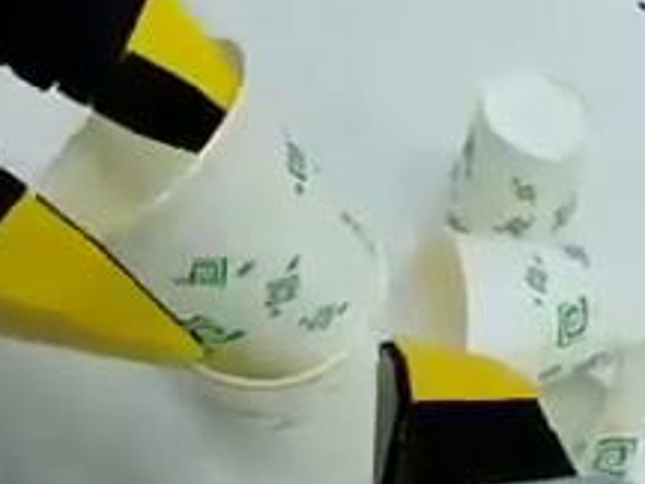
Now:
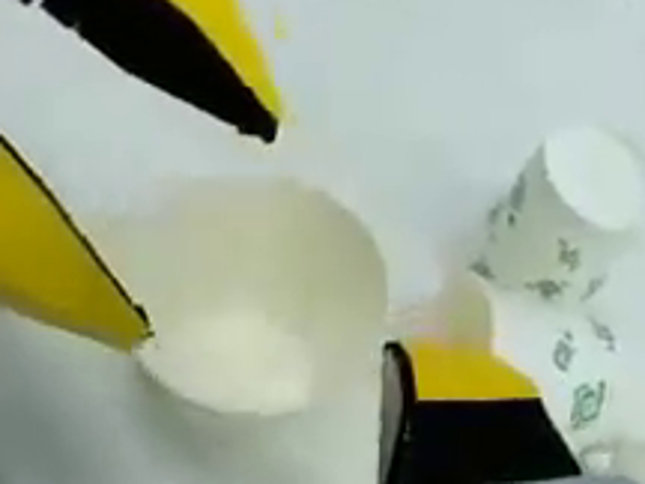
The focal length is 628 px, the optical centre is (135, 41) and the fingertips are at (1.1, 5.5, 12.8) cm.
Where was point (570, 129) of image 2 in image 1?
[507, 77]
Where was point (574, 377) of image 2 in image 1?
[554, 298]
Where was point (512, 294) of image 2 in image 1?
[480, 238]
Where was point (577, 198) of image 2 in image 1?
[521, 137]
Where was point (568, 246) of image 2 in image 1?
[523, 183]
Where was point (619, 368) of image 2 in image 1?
[597, 284]
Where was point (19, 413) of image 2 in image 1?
[51, 411]
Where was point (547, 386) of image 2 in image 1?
[532, 337]
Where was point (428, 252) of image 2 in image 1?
[404, 220]
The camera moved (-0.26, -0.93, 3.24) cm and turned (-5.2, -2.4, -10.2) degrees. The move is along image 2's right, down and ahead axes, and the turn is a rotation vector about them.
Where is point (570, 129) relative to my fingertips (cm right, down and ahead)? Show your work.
Same point in image 1: (507, 77)
Lens distortion: too large to triangulate
Depth by eye ≈ 19.5 cm
Right of the camera ≈ 16.5 cm
Down from the camera ≈ 3.3 cm
Offset = (right, down, depth) − fingertips = (16.5, 3.3, 19.5) − (1.1, 5.5, 12.8) = (15.4, -2.2, 6.7) cm
Would closing now pinch that exact spot? no
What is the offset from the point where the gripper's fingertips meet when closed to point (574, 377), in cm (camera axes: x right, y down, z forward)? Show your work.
Same point in image 1: (554, 298)
Lens distortion: too large to triangulate
Depth by eye ≈ 14.5 cm
Right of the camera ≈ 14.3 cm
Down from the camera ≈ 10.9 cm
Offset = (right, down, depth) − fingertips = (14.3, 10.9, 14.5) − (1.1, 5.5, 12.8) = (13.2, 5.4, 1.7) cm
Would closing now pinch that exact spot? no
